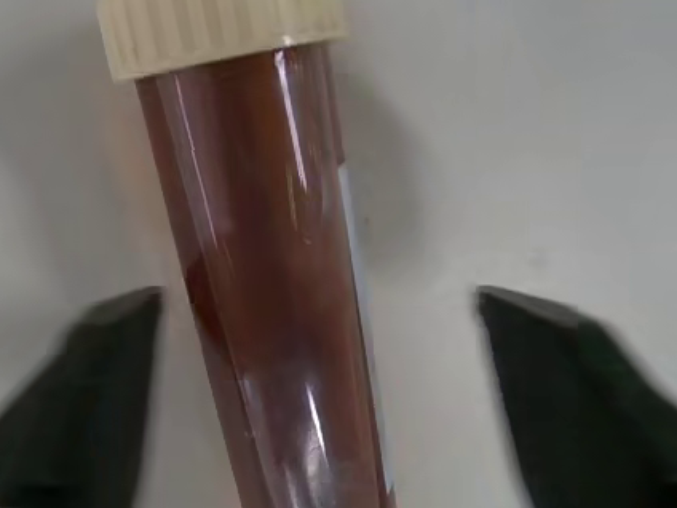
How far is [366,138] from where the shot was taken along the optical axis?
0.389 feet

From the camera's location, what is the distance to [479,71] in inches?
4.81

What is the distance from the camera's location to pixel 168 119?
0.091 metres

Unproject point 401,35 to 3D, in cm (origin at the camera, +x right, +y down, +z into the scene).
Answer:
(1.1, -3.9, 11.6)

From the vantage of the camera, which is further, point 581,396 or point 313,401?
point 313,401

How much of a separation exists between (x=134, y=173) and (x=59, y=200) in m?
0.014

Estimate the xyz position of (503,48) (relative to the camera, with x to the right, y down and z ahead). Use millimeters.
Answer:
(30, -38, 123)

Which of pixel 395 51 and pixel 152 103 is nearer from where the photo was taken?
pixel 152 103

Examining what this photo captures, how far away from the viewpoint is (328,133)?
0.096m

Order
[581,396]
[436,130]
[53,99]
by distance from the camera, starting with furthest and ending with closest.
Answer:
[436,130], [53,99], [581,396]

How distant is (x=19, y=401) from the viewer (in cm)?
7.0

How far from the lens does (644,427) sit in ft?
0.238

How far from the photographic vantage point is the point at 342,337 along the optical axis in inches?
4.01

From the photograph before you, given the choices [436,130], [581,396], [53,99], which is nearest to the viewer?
[581,396]

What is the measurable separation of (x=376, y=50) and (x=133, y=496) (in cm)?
8.6

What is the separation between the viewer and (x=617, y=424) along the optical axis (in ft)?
0.245

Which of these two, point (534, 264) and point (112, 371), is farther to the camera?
point (534, 264)

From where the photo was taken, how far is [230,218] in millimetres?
93

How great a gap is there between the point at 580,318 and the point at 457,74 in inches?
2.10

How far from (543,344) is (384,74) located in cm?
5.6

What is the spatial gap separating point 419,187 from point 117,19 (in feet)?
0.204

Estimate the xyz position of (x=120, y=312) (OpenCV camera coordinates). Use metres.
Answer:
(-0.034, 0.009, 0.095)
